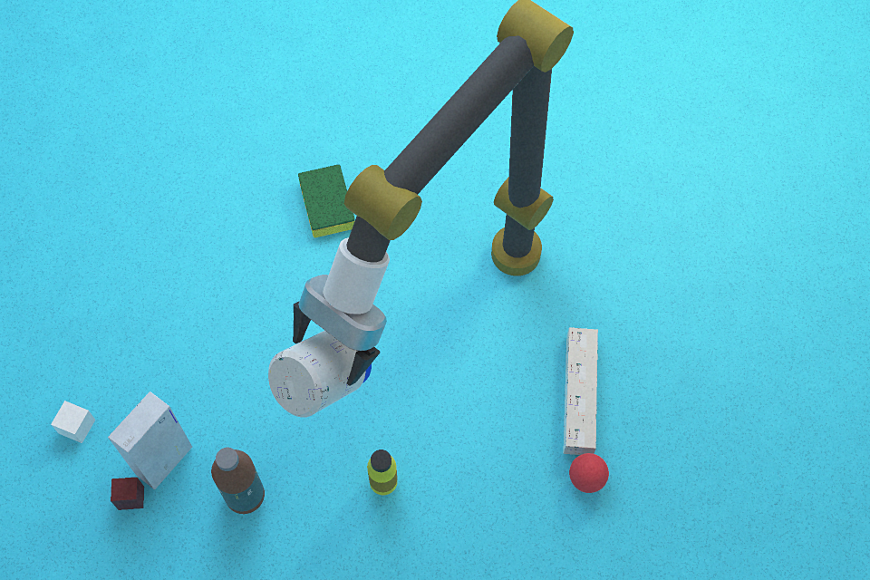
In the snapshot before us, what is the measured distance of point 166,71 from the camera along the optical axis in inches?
82.25

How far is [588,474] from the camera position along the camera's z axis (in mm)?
1703

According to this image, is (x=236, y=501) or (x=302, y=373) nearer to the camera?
(x=302, y=373)

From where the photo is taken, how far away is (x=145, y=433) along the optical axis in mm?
1603

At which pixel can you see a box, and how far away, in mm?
(150,440), 1632 mm

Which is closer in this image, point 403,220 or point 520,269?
point 403,220

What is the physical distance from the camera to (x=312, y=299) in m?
1.43

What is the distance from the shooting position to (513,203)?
174.0 cm

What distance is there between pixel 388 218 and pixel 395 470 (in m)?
0.49

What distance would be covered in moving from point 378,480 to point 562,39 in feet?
2.27

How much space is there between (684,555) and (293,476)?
1.944 ft

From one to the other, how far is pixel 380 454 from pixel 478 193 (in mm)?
532

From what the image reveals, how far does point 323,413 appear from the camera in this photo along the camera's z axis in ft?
5.91

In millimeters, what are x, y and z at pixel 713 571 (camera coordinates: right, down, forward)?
(406, 410, 1697)

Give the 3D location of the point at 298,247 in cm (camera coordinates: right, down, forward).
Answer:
(-22.6, -7.0, 193.1)

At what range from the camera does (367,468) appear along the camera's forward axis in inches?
66.39

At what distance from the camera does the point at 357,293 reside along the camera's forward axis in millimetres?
1397

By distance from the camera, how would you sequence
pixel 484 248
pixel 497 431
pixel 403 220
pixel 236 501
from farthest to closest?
pixel 484 248 → pixel 497 431 → pixel 236 501 → pixel 403 220
